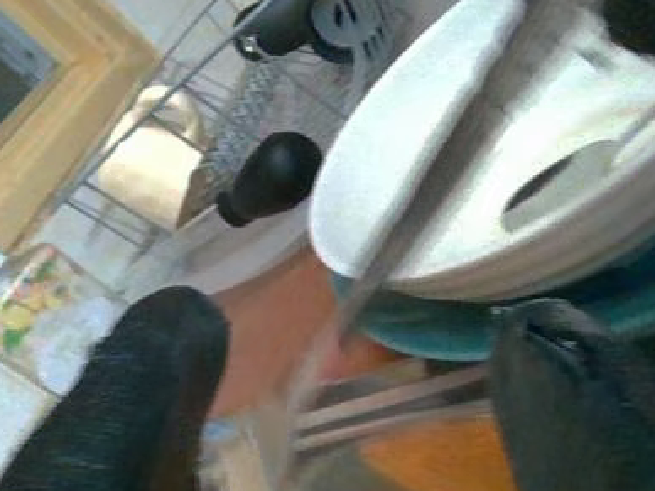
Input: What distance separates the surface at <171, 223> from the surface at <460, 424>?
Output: 35 cm
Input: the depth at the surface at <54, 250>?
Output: 42 cm
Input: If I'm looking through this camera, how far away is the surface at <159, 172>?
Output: 53 cm
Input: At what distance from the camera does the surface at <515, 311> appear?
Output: 10 cm
